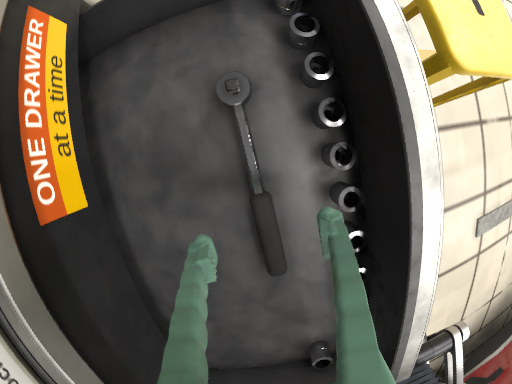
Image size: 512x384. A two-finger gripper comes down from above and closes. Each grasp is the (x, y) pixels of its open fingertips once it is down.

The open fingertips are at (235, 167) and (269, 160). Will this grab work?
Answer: Yes

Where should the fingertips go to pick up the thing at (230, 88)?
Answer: [[240, 181], [271, 173]]

